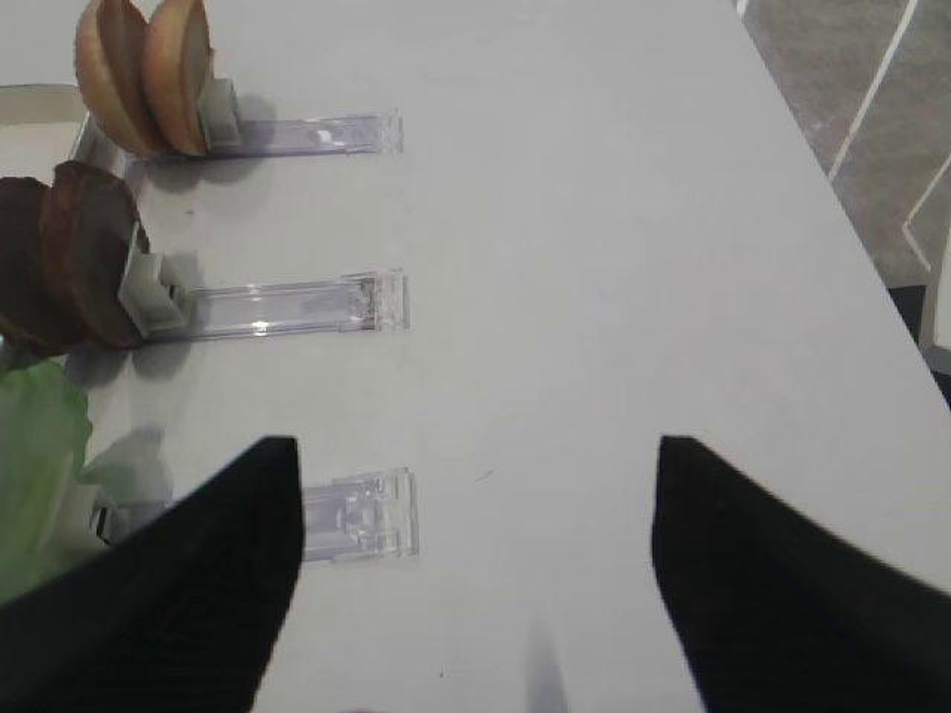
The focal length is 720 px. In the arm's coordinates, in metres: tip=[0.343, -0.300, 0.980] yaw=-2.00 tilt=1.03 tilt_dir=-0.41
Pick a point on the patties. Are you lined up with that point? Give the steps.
Patties: pixel (75, 260)
Where the gripper would land, going straight down: (484, 704)
Error right in the picture ≈ -0.162 m
Error up in the picture ≈ 0.144 m
Picture right, in the arm's axes = (cos(yaw), sin(yaw)) = (cos(-2.00), sin(-2.00)) = (-0.416, -0.909)
Picture up, in the arm's axes = (-sin(yaw), cos(yaw)) = (0.909, -0.416)
Move = error right * picture right + error up * picture up = -0.162 * (-0.416, -0.909) + 0.144 * (0.909, -0.416) = (0.198, 0.087) m
Target = tip + move = (0.343, -0.300) + (0.198, 0.087) = (0.541, -0.213) m
Length of the move = sqrt(0.198^2 + 0.087^2) = 0.216 m
Lined up (within 0.02 m)? 0.216 >= 0.02, so no
